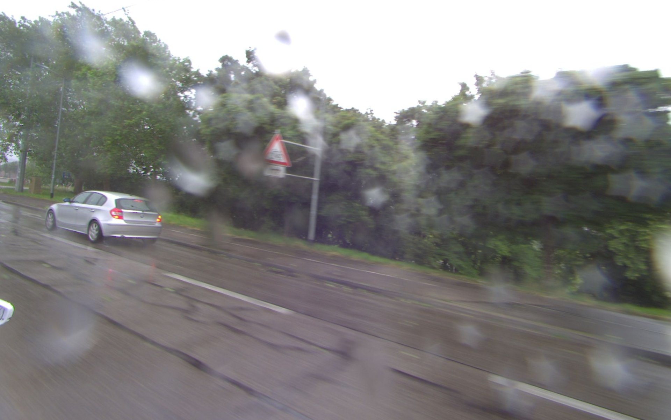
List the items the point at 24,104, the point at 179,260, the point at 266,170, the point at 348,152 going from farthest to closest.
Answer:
the point at 24,104
the point at 348,152
the point at 266,170
the point at 179,260

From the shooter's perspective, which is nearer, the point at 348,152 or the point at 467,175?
the point at 467,175

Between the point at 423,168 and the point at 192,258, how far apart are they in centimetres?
744

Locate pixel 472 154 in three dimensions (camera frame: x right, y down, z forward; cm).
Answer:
(370, -169, 940)

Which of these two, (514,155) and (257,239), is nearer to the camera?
(514,155)

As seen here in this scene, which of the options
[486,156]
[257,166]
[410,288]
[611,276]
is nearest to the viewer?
[410,288]

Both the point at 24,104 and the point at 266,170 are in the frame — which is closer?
the point at 266,170

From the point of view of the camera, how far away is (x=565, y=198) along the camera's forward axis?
28.8ft

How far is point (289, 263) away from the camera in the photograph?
32.3 ft

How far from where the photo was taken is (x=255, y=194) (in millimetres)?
15112

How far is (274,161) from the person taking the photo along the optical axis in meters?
11.9

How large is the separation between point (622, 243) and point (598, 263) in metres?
5.04

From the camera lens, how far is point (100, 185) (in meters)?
38.2

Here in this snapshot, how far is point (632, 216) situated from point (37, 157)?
42.7m

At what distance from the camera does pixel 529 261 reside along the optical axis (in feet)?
67.6

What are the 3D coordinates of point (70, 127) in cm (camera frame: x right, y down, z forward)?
(-2188, -724, 2835)

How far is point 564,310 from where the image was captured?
765cm

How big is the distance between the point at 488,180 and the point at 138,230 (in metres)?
9.97

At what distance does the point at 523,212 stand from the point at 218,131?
10855 millimetres

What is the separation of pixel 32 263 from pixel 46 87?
28.6 m

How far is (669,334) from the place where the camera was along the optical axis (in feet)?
21.6

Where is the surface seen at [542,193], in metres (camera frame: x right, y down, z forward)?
(5.33, -0.66, 8.92)

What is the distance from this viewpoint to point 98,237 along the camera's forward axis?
9290 mm
